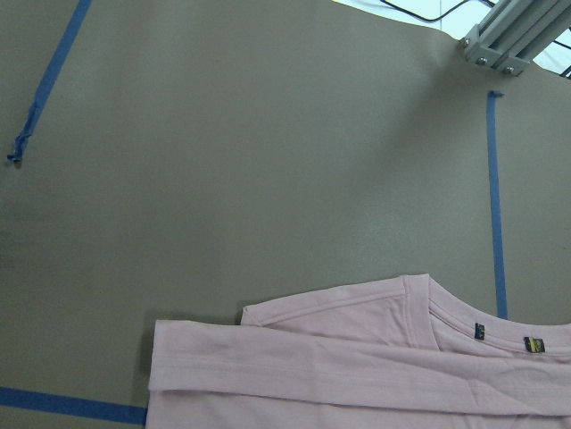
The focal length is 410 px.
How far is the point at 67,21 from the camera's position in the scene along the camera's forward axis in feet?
1.132

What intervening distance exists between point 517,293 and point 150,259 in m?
0.304

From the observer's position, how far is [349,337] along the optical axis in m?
0.309

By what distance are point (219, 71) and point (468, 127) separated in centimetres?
24.7

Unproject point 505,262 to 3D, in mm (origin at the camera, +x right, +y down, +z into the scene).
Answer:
(193, 40, 365)

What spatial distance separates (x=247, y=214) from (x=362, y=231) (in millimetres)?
96

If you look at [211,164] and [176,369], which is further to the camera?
[211,164]

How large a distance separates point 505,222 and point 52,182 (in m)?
0.378

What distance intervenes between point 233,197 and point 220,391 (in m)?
0.140

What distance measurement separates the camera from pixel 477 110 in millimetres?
422

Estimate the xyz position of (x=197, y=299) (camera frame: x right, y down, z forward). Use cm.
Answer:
(-6.2, 5.8, 29.2)

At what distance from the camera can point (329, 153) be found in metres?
0.361

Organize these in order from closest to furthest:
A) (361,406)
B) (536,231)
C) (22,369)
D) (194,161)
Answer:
(22,369) < (361,406) < (194,161) < (536,231)

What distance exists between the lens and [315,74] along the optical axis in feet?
1.273

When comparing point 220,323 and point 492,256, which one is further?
point 492,256

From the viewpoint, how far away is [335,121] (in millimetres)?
374

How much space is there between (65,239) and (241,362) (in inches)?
5.78

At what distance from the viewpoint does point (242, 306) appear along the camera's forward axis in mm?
298

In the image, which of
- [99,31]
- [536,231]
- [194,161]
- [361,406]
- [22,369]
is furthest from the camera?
[536,231]

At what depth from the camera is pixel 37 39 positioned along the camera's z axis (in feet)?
1.090

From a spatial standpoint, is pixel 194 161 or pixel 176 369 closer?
pixel 176 369

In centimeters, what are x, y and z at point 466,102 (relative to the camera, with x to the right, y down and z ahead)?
(18.3, -11.6, 42.2)

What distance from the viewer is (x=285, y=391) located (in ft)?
0.924
